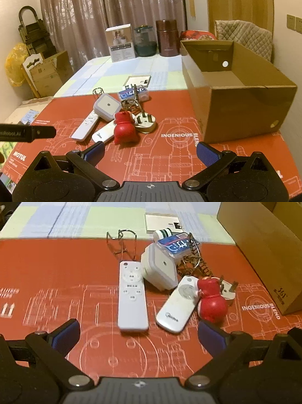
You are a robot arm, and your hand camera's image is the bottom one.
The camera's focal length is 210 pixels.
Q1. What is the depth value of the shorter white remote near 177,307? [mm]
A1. 293 millimetres

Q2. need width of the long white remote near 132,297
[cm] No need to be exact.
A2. 4 centimetres

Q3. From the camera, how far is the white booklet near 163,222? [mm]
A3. 485 millimetres

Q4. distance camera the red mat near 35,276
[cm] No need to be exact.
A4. 33 centimetres

